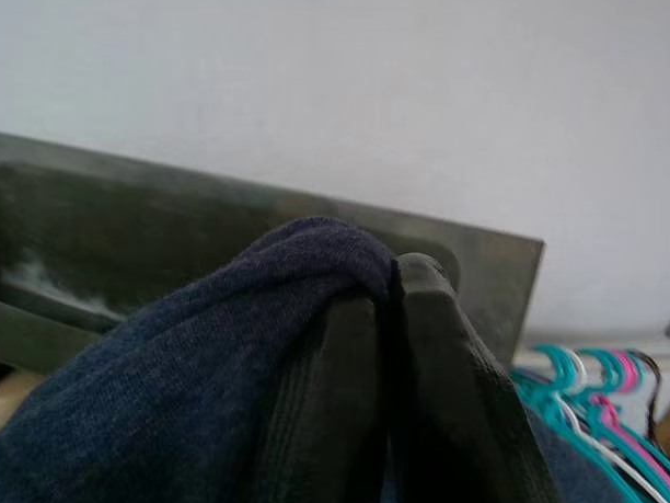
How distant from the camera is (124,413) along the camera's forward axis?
0.227ft

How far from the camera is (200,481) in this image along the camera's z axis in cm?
6.4

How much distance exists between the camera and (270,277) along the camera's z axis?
77 millimetres

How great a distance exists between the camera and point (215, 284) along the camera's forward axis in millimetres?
79

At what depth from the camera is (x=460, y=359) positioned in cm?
6.3

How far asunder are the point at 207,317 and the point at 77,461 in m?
0.028

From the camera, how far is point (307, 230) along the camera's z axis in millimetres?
81

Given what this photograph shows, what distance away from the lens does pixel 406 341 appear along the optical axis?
67mm

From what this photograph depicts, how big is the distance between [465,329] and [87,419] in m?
0.061

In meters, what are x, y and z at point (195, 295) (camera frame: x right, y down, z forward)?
(-0.025, 0.008, 0.079)

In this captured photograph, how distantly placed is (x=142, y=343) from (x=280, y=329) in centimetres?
2.5

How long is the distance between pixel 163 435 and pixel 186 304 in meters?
0.022

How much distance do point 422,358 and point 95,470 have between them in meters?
0.051

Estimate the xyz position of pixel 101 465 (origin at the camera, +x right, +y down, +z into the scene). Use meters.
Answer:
(-0.035, 0.032, 0.067)

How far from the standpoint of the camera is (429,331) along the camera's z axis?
6.7 cm

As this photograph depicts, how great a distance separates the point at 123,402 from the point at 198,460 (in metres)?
0.016

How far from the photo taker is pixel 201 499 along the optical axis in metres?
0.063

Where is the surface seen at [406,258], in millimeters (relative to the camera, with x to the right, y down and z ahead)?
(14, 1, 89)
